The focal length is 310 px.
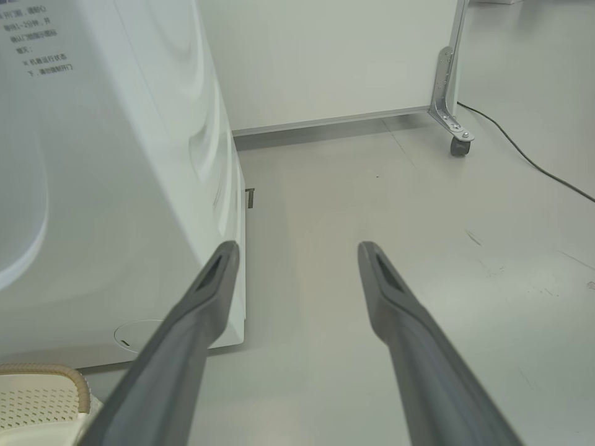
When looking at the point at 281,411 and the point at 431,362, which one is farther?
the point at 281,411

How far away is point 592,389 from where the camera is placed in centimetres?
39.3

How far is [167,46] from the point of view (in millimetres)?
289

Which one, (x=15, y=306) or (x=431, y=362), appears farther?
(x=15, y=306)

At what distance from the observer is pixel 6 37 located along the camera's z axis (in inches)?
6.06

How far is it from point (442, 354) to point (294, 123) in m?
0.848

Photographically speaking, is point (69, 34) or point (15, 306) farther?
point (15, 306)

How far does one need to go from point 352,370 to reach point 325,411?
0.220 feet

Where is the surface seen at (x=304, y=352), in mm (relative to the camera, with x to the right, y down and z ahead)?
(9, 193, 457)

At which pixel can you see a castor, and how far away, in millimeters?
(456,145), 791 millimeters

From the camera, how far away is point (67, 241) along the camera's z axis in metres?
0.259

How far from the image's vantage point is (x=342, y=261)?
1.904ft

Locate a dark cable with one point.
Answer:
[585, 194]

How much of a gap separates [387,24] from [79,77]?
724 mm

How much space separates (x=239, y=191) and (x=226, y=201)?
0.554 feet

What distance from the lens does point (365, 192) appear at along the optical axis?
0.726 m

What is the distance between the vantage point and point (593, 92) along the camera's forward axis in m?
1.003

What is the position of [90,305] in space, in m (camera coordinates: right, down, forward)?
(-0.229, 0.092, 0.325)

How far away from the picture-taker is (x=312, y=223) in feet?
2.175
